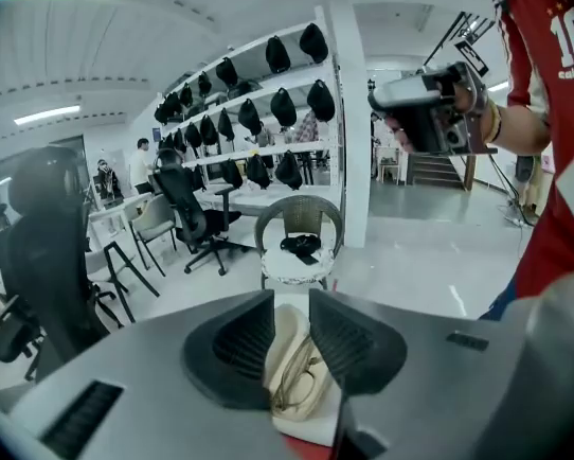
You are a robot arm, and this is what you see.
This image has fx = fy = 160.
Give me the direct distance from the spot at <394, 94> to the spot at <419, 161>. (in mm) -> approximately 3985 mm
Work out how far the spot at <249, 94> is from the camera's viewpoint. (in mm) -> approximately 900 mm
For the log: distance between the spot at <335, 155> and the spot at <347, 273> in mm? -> approximately 932 mm
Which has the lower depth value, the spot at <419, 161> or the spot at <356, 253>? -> the spot at <356, 253>
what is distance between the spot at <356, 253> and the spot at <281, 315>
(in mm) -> approximately 1358 mm
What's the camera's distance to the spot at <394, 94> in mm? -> approximately 106 mm
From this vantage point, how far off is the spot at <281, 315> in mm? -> approximately 276 mm
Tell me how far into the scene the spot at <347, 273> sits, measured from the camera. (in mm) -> approximately 1269 mm
